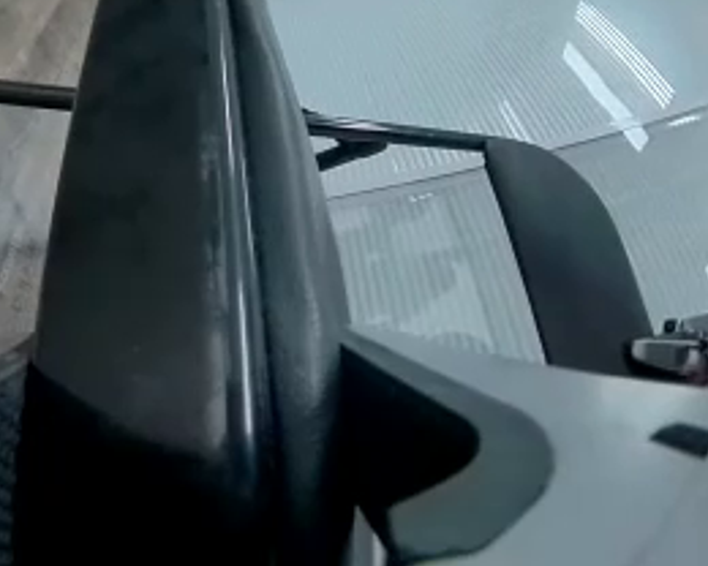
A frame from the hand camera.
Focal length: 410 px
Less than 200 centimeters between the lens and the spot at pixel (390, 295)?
Yep.
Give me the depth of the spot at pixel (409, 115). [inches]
The camera is 44.3 inches from the spot at pixel (409, 115).
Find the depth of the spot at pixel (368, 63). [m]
Depth: 1.217 meters.
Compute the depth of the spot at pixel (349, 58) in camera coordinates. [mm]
Looks like 1237 millimeters.
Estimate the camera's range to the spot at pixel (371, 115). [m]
Approximately 1.137 meters.
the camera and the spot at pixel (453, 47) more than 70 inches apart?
Nope.
